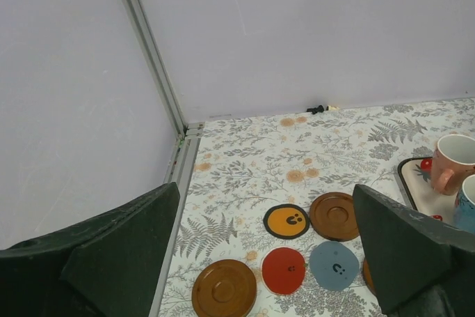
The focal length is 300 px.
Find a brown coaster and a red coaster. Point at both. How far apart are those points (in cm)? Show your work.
Brown coaster: pixel (224, 285), depth ≈ 50.5 cm
Red coaster: pixel (284, 263), depth ≈ 53.1 cm
Gap in the image plane ≈ 10.7 cm
Depth gap = 53.1 - 50.5 = 2.6 cm
Distance = √(gap in the image plane² + depth gap²) = √(10.7² + 2.6²) = 11.0 cm
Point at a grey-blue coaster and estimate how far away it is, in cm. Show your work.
Pixel: (333, 263)
Opposite edges: (315, 248), (350, 283)
Apparent size = √((350 - 315)² + (283 - 248)²) = 49 px
True size ≈ 8.3 cm
Depth = focal length × true size / apparent size = 300 × 8.3 / 49 = 50.8 cm
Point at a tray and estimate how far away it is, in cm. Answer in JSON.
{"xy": [432, 203], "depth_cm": 58.3}
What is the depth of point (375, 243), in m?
0.118
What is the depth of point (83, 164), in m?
0.472
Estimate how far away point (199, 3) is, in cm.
66.7
